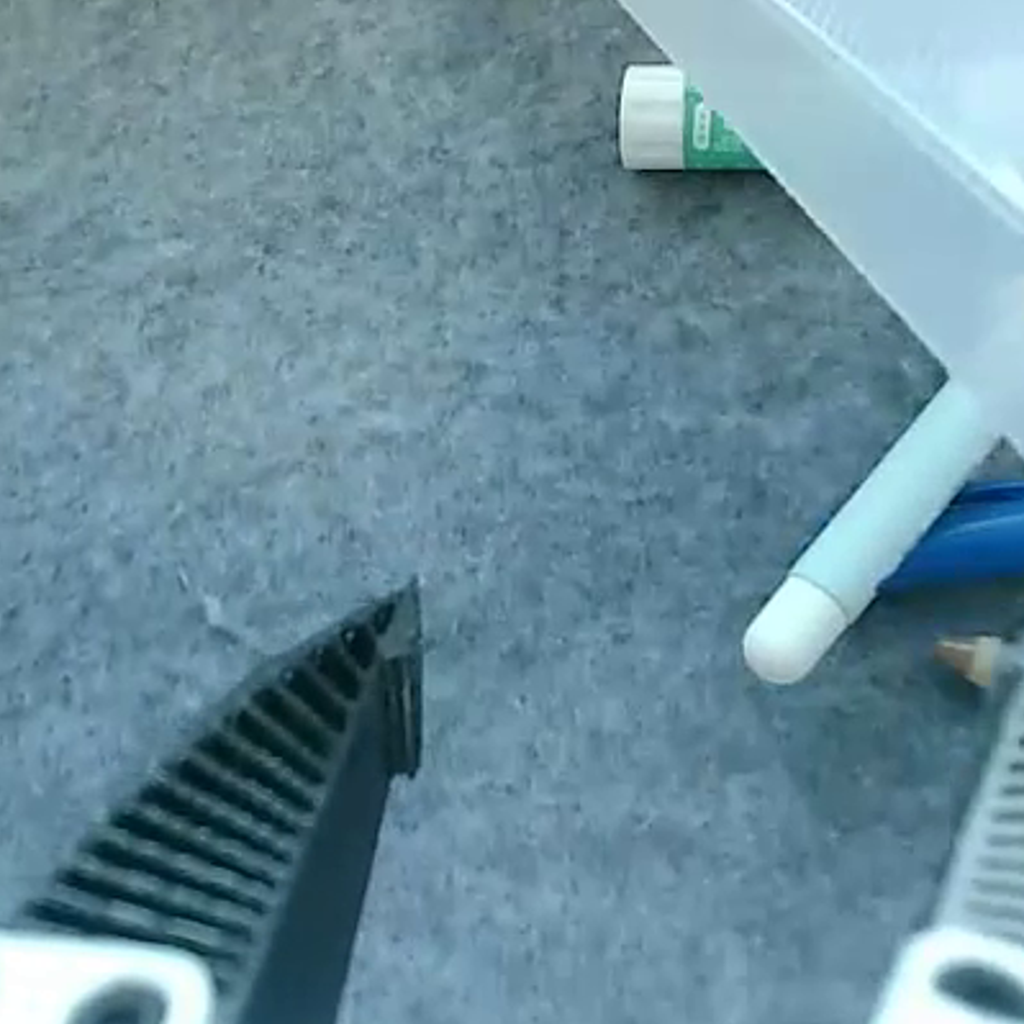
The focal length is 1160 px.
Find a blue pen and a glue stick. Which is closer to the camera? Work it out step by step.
Blue pen: at (989, 540), depth ~ 19.4 cm
Glue stick: at (683, 119), depth ~ 23.1 cm
Compare the depths: 19.4 < 23.1
Answer: blue pen
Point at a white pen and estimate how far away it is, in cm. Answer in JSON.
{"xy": [881, 529], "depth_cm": 18.9}
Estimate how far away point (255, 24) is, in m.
0.279
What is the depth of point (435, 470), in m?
0.227
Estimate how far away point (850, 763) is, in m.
0.192
